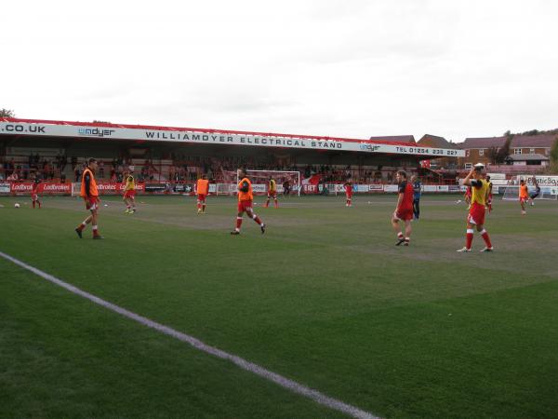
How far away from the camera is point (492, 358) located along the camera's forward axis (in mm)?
4941

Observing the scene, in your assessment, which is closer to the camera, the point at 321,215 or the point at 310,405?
the point at 310,405

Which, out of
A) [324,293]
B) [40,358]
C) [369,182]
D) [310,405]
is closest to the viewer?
[310,405]

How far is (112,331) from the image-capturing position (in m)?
5.57

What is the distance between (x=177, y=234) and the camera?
1519 cm

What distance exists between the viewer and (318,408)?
3.90m

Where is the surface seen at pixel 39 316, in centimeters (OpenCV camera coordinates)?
(-266, 118, 608)

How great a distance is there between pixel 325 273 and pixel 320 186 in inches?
1896

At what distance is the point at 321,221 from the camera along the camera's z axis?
2088cm

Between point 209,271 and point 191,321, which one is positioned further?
point 209,271

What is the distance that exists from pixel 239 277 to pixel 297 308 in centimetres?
219

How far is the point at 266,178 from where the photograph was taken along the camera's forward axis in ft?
177

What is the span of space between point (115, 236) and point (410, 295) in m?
8.98

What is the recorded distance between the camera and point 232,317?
6195 millimetres

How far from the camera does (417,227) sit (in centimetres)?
1870

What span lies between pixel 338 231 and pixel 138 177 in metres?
36.4

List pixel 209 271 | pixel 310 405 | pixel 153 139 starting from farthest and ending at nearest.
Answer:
pixel 153 139
pixel 209 271
pixel 310 405

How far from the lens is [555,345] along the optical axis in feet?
17.5

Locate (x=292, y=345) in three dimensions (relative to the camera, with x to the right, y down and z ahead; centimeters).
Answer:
(13, 131, 525)

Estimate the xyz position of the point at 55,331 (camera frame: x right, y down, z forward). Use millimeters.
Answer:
(-2260, 1226, 5535)

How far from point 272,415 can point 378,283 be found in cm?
484

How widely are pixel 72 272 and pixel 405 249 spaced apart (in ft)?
24.1

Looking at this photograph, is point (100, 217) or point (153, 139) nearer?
point (100, 217)
